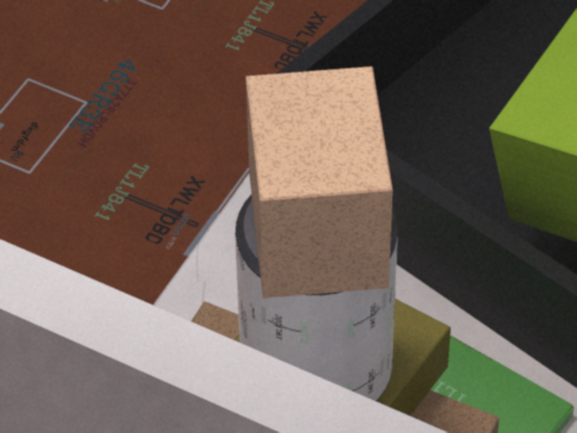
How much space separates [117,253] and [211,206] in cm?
10.9

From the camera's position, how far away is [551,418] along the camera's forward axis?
1201 millimetres

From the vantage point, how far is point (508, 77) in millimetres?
1372

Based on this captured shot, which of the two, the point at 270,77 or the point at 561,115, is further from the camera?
the point at 561,115

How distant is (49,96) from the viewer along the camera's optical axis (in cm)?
234.7

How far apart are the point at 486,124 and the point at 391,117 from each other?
5.7cm

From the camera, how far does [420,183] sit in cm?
122.3

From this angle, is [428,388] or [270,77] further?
[428,388]

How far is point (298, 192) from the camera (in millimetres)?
942

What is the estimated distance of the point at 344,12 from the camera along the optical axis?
7.945 feet

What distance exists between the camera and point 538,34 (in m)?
1.395

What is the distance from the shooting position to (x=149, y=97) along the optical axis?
2.344 metres

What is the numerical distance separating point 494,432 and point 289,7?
1.344m

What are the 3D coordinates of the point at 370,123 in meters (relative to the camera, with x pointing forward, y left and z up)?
(0.967, -0.035, 0.040)

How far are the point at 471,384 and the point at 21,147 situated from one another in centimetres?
115.9

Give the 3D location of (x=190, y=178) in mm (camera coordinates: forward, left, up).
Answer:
(2272, 99, 39)

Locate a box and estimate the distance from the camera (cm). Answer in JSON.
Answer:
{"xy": [319, 182], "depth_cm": 94.5}

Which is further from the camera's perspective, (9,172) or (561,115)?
(9,172)
